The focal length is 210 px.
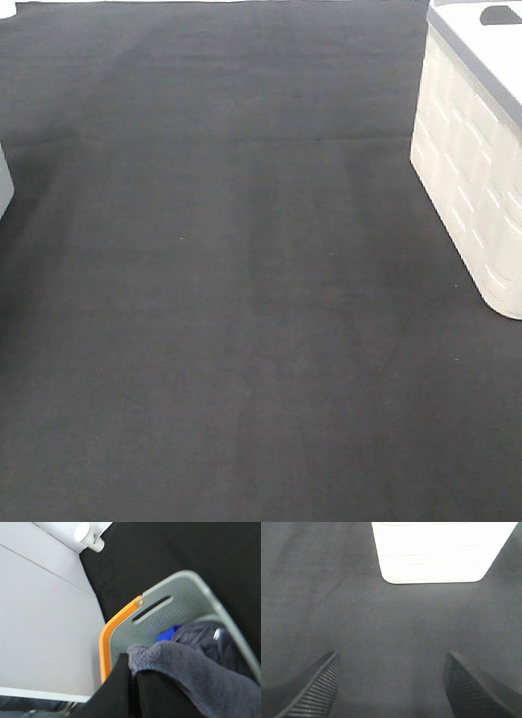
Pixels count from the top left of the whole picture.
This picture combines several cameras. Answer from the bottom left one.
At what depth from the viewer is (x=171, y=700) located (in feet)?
0.242

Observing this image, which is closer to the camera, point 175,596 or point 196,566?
point 175,596

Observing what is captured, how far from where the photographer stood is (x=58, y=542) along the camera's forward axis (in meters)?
0.984

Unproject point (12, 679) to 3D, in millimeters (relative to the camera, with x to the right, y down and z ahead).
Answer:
(-208, 105, 382)

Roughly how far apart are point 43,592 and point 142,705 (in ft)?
2.030

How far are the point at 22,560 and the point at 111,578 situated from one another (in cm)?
33.4

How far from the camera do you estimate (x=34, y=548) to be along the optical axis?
759mm

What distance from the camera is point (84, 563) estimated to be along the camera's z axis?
1052 millimetres

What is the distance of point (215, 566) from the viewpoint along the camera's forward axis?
590mm

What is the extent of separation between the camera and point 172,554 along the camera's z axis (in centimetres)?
70.2

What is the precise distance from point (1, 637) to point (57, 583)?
0.343 meters

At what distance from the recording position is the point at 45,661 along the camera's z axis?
0.462 metres

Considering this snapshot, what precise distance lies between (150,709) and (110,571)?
0.859 metres

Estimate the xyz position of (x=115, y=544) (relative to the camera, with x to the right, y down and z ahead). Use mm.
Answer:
(-66, -333, 931)

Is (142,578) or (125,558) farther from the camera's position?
(125,558)

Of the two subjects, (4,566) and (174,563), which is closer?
(4,566)

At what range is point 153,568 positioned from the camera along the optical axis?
73.6 centimetres
